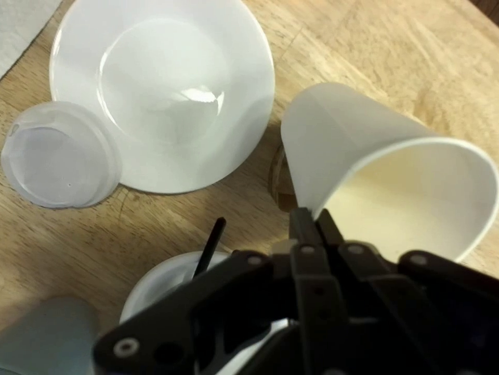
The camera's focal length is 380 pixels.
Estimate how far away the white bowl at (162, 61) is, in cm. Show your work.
Actual size ≈ 17.4 cm
Opposite edges: (52, 96), (273, 96)
Apparent size = 273 − 52 = 221 px
Depth = focal length × actual size ÷ apparent size = 380 × 17.4 ÷ 221 = 29.9 cm
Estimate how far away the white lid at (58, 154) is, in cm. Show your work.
Actual size ≈ 8.6 cm
Opposite edges: (1, 154), (118, 154)
Apparent size = 118 − 1 = 117 px
Depth = focal length × actual size ÷ apparent size = 380 × 8.6 ÷ 117 = 27.9 cm
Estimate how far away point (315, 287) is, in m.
0.100
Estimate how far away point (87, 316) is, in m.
0.321
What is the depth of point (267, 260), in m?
0.121
